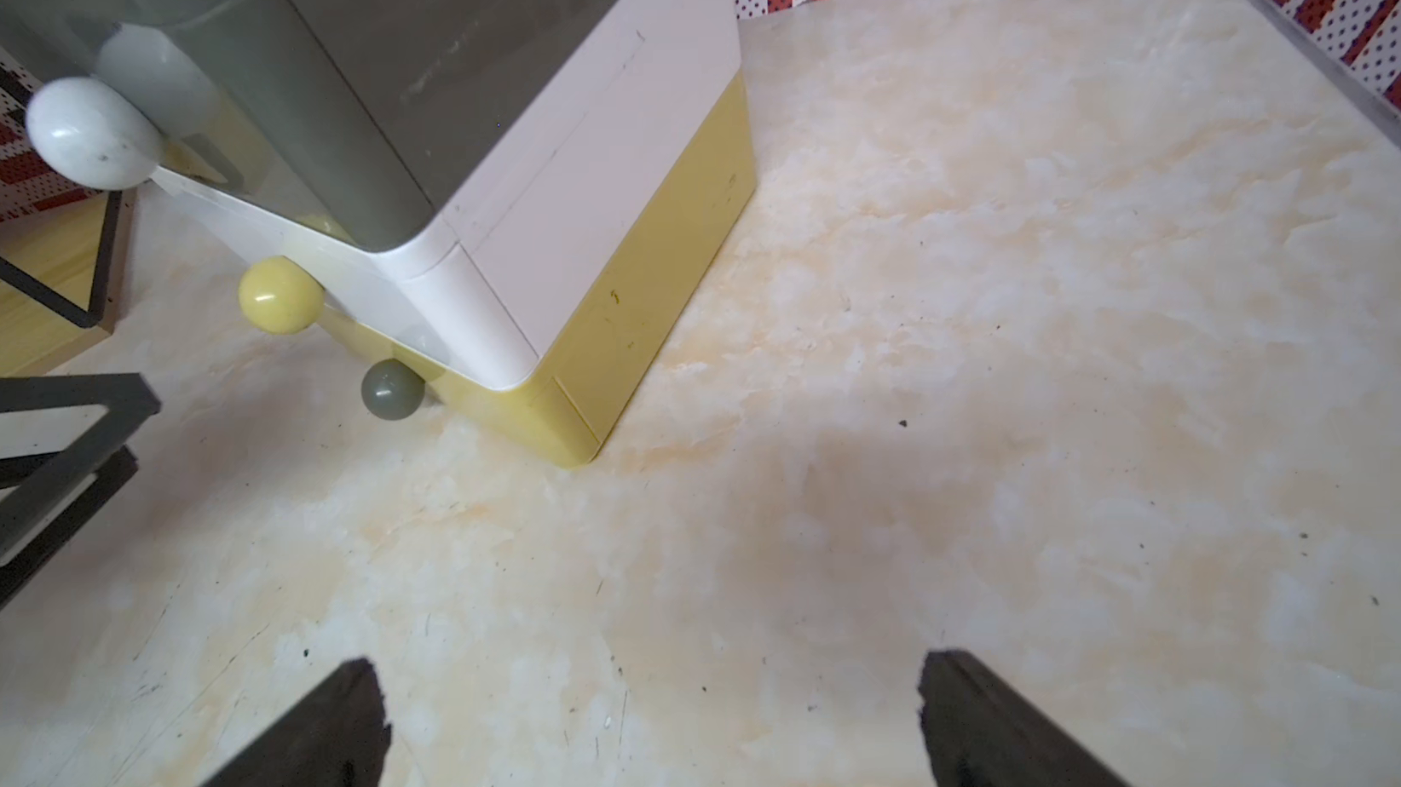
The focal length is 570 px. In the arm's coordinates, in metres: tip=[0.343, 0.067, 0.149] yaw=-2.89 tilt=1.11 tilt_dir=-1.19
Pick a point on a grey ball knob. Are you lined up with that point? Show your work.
Grey ball knob: at (390, 389)
Spot straight below the gripper: (748, 767)
Error right in the image ≈ -0.152 m
Error up in the image ≈ 0.141 m
Image right, in the arm's axes = (cos(yaw), sin(yaw)) = (cos(-2.89), sin(-2.89)) = (-0.969, -0.249)
Image up, in the arm's axes = (-sin(yaw), cos(yaw)) = (0.249, -0.969)
Move = error right * image right + error up * image up = -0.152 * (-0.969, -0.249) + 0.141 * (0.249, -0.969) = (0.182, -0.099) m
Target = tip + move = (0.343, 0.067) + (0.182, -0.099) = (0.525, -0.032) m
Length of the move = sqrt(0.182^2 + (-0.099)^2) = 0.207 m
Lined up (within 0.02 m)? 0.207 >= 0.02, so no
